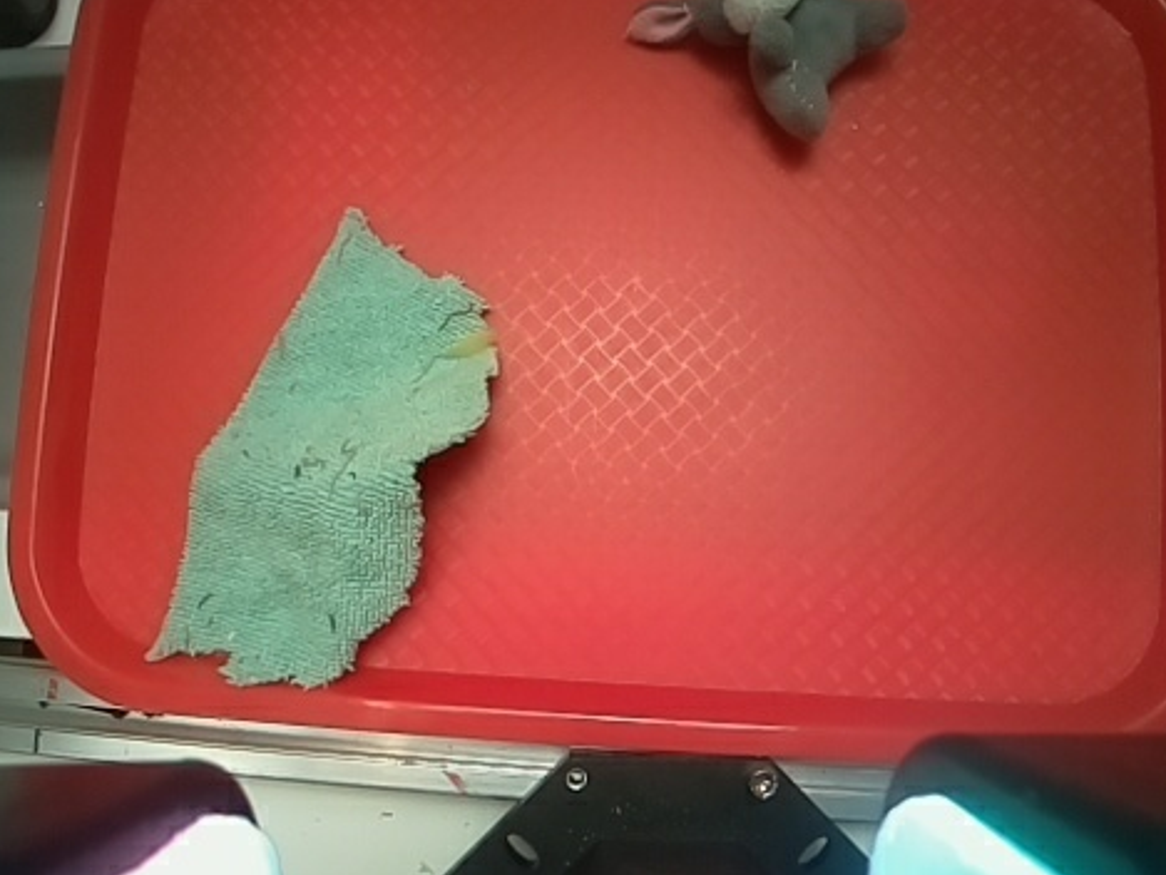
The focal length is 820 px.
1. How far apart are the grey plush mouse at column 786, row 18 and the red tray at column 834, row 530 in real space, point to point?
17.1cm
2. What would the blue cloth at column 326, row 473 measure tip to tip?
15.1cm
